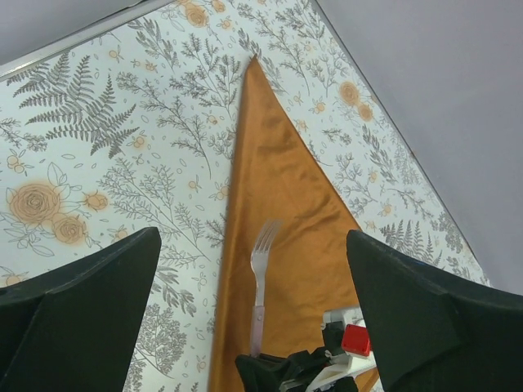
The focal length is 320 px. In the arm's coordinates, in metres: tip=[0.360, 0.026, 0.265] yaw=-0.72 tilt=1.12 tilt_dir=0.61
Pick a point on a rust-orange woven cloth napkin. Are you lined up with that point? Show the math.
Rust-orange woven cloth napkin: at (279, 183)
Spot straight below the gripper: (158, 249)
Offset right in the picture ≈ 0.151 m
Offset up in the picture ≈ 0.091 m
Picture right, in the arm's axes = (cos(yaw), sin(yaw)) = (cos(-0.72), sin(-0.72)) = (0.752, -0.659)
Picture up, in the arm's axes = (-sin(yaw), cos(yaw)) = (0.659, 0.752)
Move = offset right × picture right + offset up × picture up = 0.151 × (0.752, -0.659) + 0.091 × (0.659, 0.752) = (0.174, -0.031) m
Target = tip + move = (0.360, 0.026) + (0.174, -0.031) = (0.534, -0.005) m
Distance to move = √(0.174² + (-0.031)²) = 0.177 m
Lined up (within 0.02 m)? 0.177 ≥ 0.02, so no
